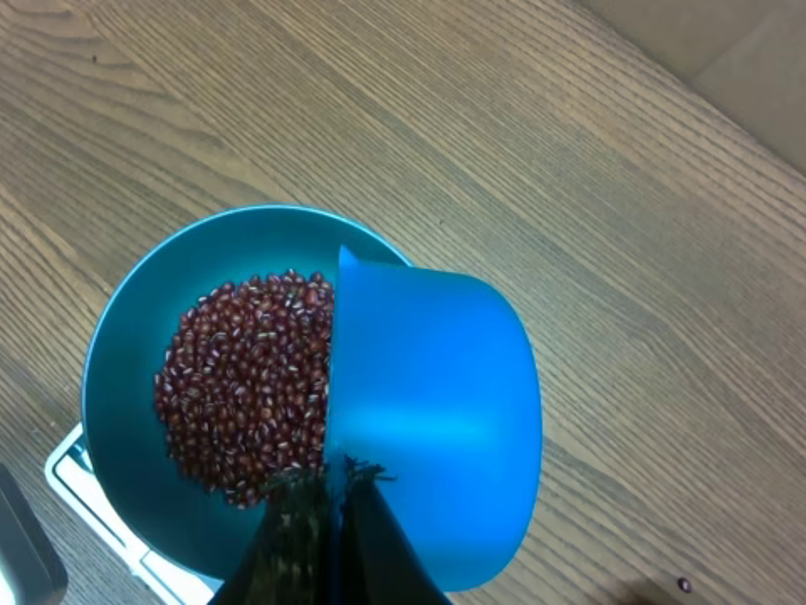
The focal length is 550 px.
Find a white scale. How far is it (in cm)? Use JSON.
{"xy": [84, 498], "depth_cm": 31.2}
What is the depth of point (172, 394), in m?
0.28
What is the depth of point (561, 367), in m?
0.35
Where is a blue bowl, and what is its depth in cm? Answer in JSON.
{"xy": [252, 241], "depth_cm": 27.5}
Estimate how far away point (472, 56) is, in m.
0.39
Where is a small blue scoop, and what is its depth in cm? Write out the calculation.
Location: (435, 397)
Edge pixels: (329, 415), (540, 428)
Apparent size = √((540 − 329)² + (428 − 415)²) = 211 px
True size ≈ 4.1 cm
Depth = focal length × true size / apparent size = 550 × 4.1 / 211 = 10.7 cm
